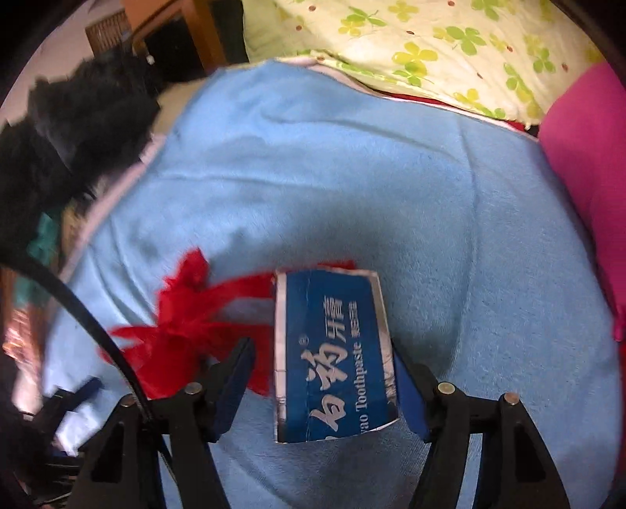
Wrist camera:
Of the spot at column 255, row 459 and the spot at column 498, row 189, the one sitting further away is the spot at column 498, row 189.
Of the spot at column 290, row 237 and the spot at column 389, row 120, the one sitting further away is the spot at column 389, row 120.
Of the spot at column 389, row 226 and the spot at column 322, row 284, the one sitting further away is the spot at column 389, row 226.
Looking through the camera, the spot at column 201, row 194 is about 24.8 centimetres away.
